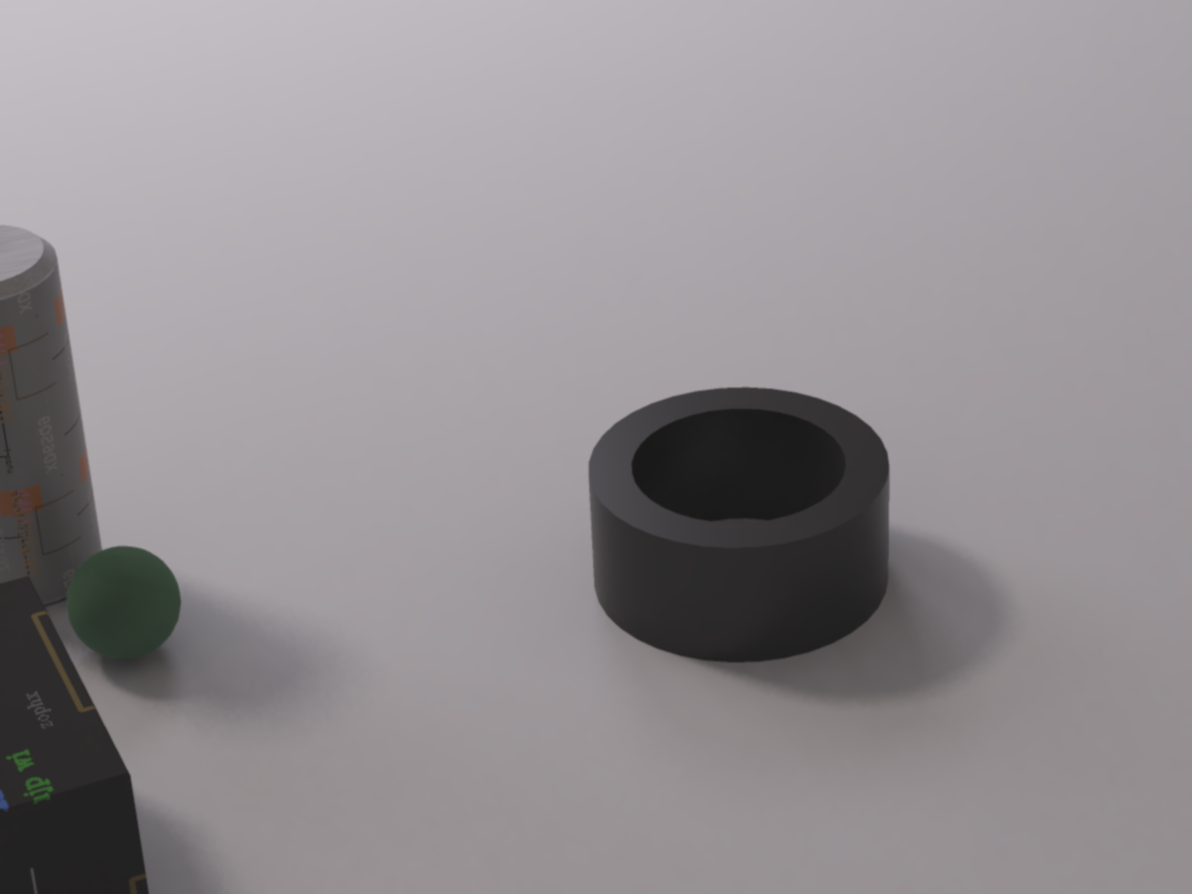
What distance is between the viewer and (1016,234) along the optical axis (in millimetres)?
1322

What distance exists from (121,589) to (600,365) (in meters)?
0.262

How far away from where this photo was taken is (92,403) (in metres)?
1.234

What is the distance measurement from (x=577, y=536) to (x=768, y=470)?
75mm

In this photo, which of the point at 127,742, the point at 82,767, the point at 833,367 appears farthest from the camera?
the point at 833,367

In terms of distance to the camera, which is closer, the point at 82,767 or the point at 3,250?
the point at 82,767

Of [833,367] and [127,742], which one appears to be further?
[833,367]

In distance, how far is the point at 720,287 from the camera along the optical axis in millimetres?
1294

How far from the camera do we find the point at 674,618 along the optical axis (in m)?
1.062

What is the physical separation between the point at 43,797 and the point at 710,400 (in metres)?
0.326

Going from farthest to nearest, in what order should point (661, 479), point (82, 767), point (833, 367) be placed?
point (833, 367) > point (661, 479) > point (82, 767)

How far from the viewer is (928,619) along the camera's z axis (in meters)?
1.082

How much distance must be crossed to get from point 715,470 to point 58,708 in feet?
0.966

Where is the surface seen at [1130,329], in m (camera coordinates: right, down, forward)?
(0.218, -0.048, 1.249)

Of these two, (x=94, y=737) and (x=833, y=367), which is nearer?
(x=94, y=737)

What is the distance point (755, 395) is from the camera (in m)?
1.124

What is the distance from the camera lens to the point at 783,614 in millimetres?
1056

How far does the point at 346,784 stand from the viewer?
1016mm

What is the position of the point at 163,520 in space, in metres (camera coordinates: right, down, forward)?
(-0.164, 0.028, 1.159)

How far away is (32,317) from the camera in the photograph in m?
1.052

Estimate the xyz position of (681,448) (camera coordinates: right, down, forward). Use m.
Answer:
(0.031, 0.001, 1.120)

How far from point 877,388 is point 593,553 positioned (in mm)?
177

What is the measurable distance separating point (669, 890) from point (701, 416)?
0.706ft
